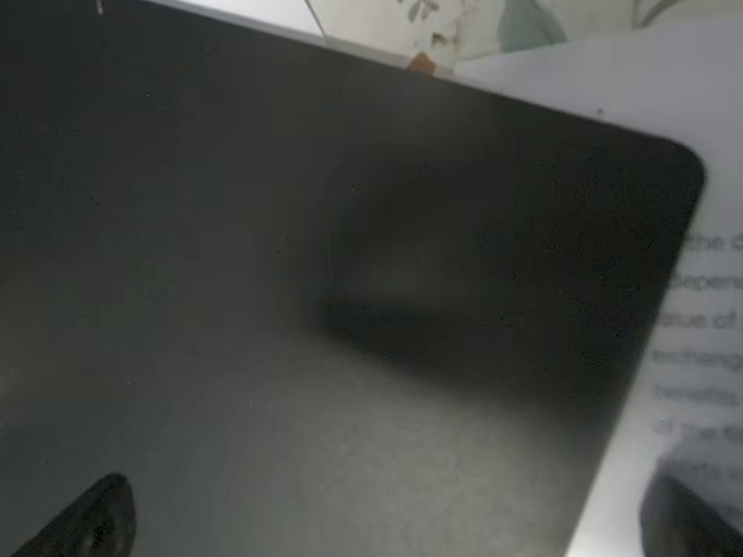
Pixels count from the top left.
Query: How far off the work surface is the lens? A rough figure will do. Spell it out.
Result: one hundred two millimetres
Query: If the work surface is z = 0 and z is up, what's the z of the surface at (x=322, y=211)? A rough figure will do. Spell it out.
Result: zero millimetres
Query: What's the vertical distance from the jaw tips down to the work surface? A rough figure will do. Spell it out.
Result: twenty-two millimetres
